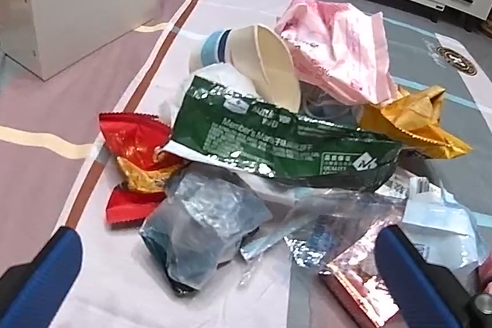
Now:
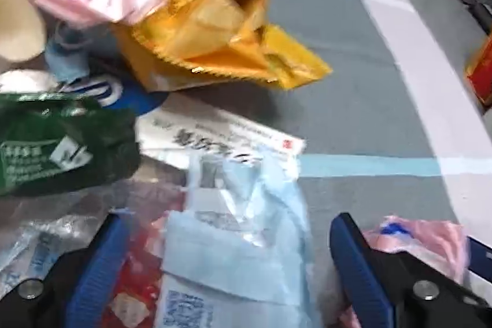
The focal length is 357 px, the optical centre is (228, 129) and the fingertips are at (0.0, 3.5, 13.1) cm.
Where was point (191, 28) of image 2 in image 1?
[410, 114]
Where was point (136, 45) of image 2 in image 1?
[380, 118]
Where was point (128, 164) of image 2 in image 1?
[383, 177]
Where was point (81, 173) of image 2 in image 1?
[351, 178]
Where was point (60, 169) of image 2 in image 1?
[354, 171]
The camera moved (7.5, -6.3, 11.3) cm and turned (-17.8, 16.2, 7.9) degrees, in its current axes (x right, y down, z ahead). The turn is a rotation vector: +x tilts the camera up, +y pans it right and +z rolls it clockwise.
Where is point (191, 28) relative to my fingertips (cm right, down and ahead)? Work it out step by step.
Match in image 1: (410, 114)
Lens distortion: too large to triangulate
Depth ≈ 14.9 cm
Right of the camera = (x - centre x) * depth / focal length = (191 - 228) * 14.9 / 357 = -1.5 cm
Down from the camera = (y - centre y) * depth / focal length = (28 - 129) * 14.9 / 357 = -4.2 cm
From the fingertips = (right, down, depth) - fingertips = (-1.5, -4.2, 14.9) - (0.0, 3.5, 13.1) = (-1.5, -7.7, 1.8) cm
If I closed now, would that point be between the fingertips? no
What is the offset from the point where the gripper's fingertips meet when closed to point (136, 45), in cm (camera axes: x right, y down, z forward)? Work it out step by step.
Match in image 1: (380, 118)
Lens distortion: too large to triangulate
Depth ≈ 15.3 cm
Right of the camera ≈ -4.1 cm
Down from the camera ≈ -3.8 cm
From the fingertips = (right, down, depth) - fingertips = (-4.1, -3.8, 15.3) - (0.0, 3.5, 13.1) = (-4.1, -7.3, 2.2) cm
If I closed now, would that point be between the fingertips? no
